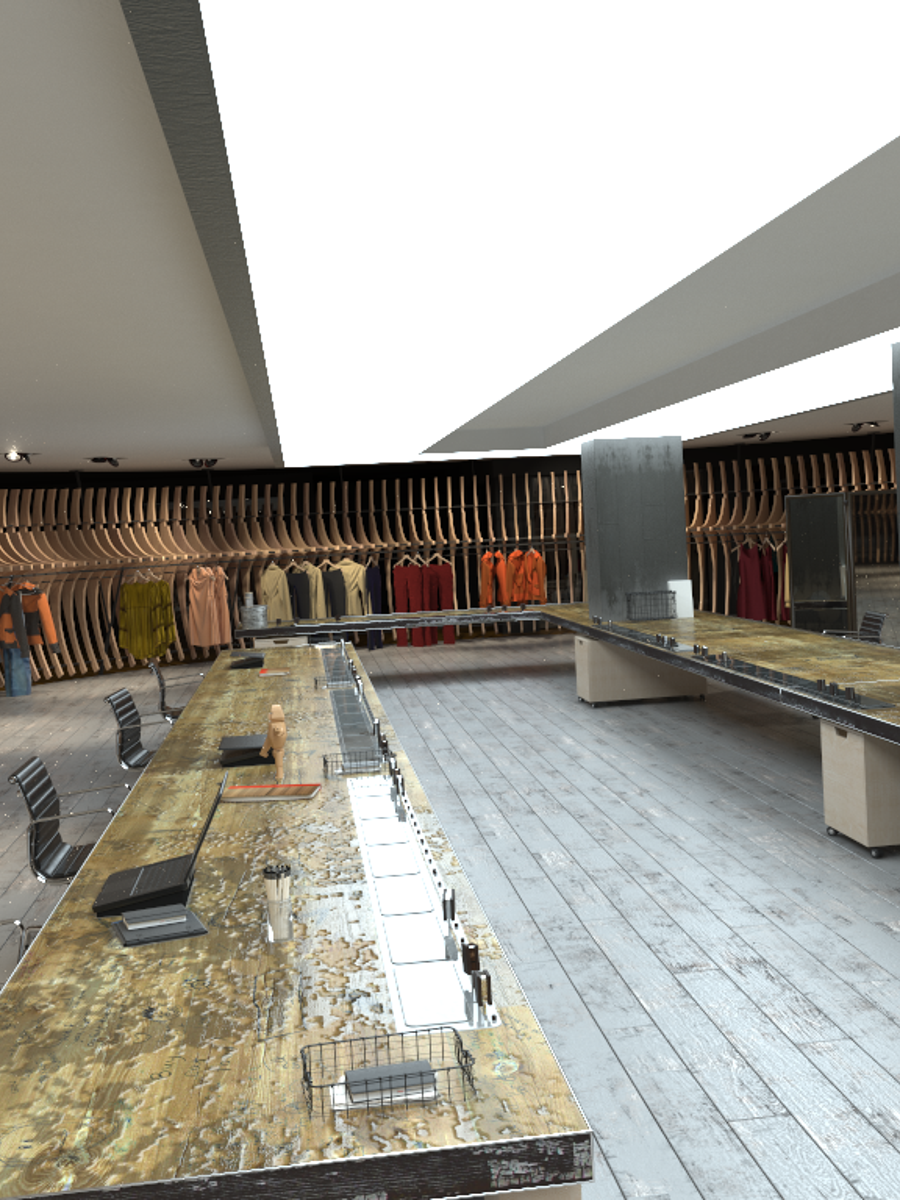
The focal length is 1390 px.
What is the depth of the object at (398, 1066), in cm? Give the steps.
Edge pixels: (302, 1078), (472, 1062)
Real size ≈ 31.1 cm
Size in pixels = √((472 − 302)² + (1078 − 1062)²) = 171 px
Distance = focal length × real size / size in pixels = 1390 × 31.1 / 171 = 252.8 cm
